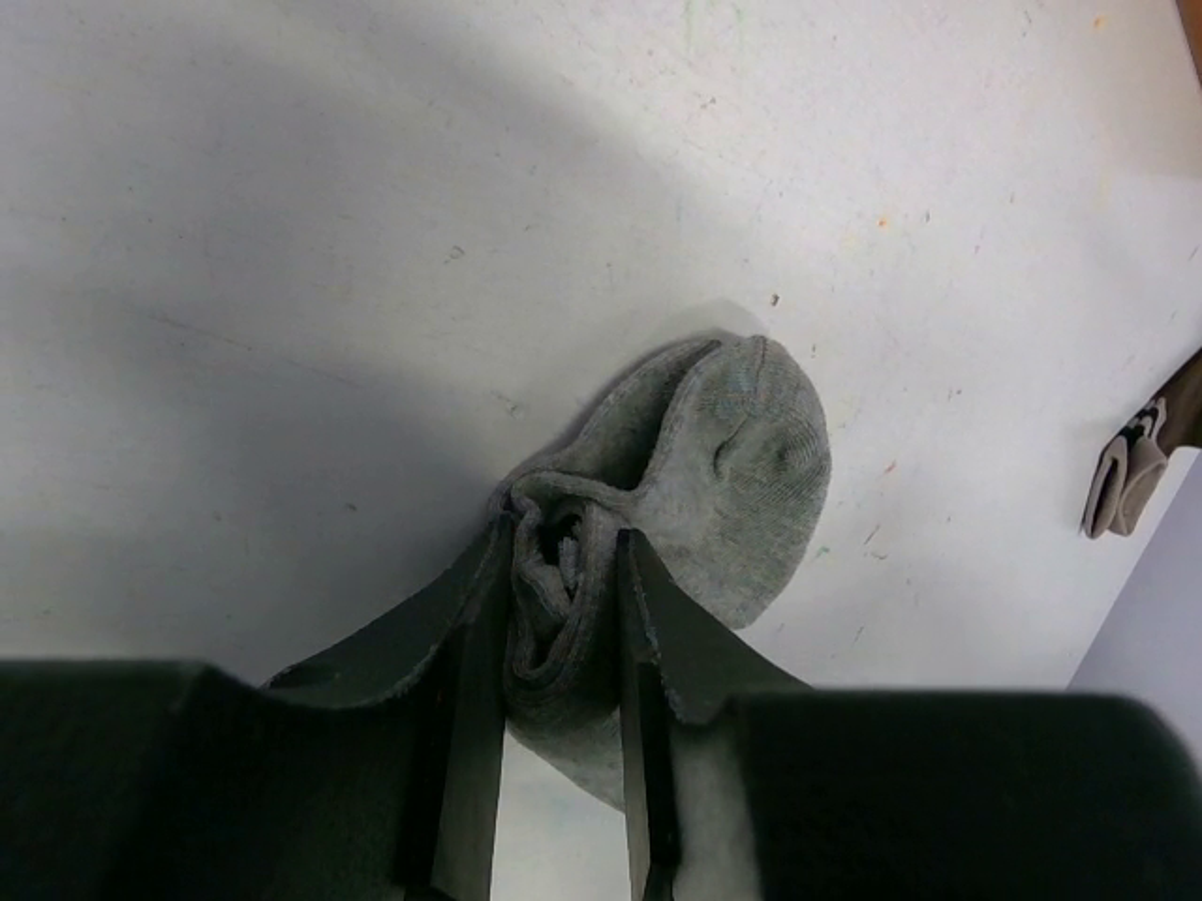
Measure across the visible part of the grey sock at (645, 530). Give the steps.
Physical size ≈ 9.6 cm
Edge pixels: (509, 711), (782, 350)
Size in pixels = √((782 - 509)² + (711 - 350)²) = 453 px
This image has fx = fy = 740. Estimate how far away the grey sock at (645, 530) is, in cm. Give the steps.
Depth = focal length × physical size / size in pixels = 740 × 9.6 / 453 = 15.7 cm
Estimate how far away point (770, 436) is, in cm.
17.2
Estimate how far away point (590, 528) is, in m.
0.14
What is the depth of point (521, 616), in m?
0.14
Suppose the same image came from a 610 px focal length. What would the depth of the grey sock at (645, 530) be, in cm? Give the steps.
Depth = focal length × physical size / size in pixels = 610 × 9.6 / 453 = 12.9 cm
